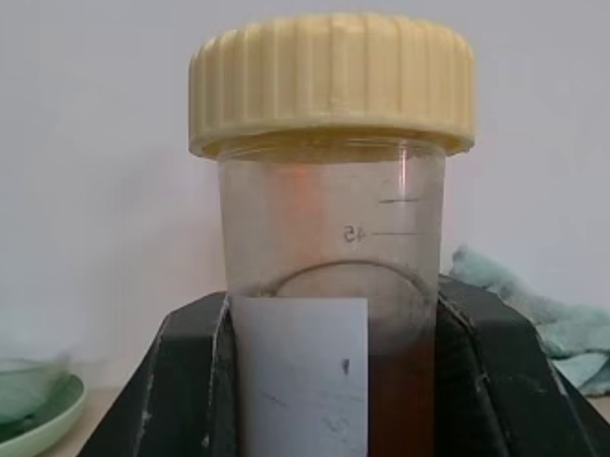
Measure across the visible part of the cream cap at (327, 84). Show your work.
True size ~ 3.0 cm
Opposite edges: (188, 86), (471, 82)
Size in pixels = sqrt((471 - 188)**2 + (86 - 82)**2) = 283 px
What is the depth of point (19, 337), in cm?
57.1
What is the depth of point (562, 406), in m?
0.066
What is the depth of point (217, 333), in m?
0.080
